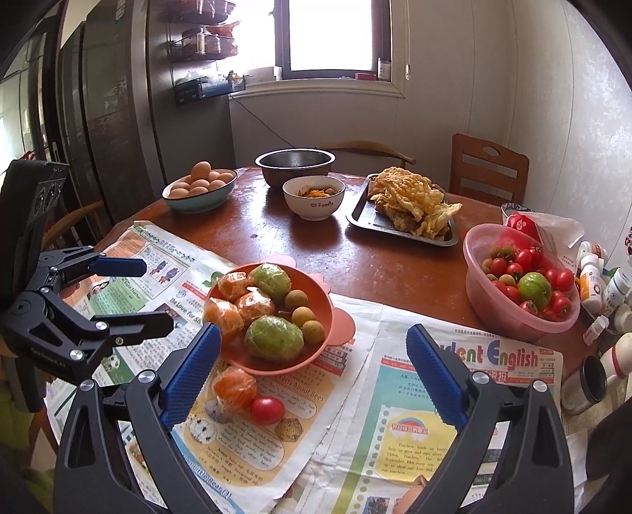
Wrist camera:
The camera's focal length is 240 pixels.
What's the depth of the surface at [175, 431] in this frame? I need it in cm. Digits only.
15.9
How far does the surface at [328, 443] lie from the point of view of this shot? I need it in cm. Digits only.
16.5
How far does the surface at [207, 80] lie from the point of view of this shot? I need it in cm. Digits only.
67.8
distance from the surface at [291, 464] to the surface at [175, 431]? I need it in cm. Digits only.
11.3
